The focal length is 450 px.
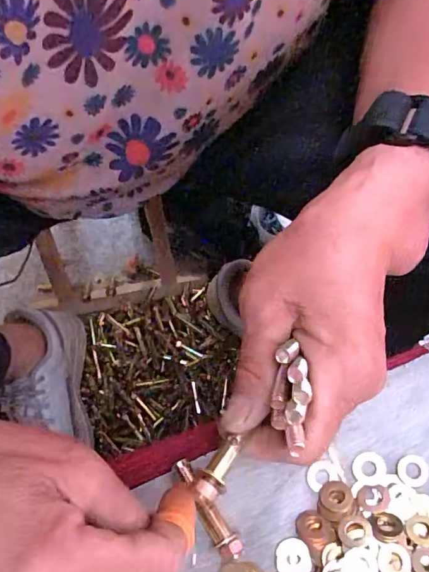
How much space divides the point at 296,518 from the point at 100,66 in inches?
9.46

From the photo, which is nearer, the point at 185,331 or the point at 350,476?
the point at 350,476

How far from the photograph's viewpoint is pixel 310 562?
0.648 ft

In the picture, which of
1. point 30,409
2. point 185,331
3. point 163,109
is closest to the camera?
point 163,109

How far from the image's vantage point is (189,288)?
725 millimetres

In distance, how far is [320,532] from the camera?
0.671 feet

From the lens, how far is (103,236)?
80.4 cm

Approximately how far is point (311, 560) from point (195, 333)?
0.486 meters

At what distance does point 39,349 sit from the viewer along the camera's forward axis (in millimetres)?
575

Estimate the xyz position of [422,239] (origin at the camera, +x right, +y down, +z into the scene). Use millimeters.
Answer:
(96, -19, 208)

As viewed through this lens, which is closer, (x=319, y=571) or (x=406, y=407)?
(x=319, y=571)

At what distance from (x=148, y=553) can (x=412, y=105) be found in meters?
0.217

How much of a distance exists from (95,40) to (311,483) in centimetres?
23.5

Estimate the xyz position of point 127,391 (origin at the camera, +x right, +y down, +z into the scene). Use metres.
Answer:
(-0.123, 0.156, 0.632)

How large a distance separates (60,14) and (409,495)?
273 millimetres

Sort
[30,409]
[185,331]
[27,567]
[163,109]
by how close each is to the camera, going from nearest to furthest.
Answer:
[27,567] → [163,109] → [30,409] → [185,331]

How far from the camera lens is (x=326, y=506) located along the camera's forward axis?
21.3 cm

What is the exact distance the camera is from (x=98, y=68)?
0.795 ft

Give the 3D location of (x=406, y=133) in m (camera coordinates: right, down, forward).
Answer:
(0.085, -0.064, 0.209)

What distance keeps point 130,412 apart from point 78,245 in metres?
0.311

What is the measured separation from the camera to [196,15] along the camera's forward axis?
9.26 inches

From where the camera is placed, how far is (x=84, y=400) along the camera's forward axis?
2.089 feet

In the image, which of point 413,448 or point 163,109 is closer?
point 413,448
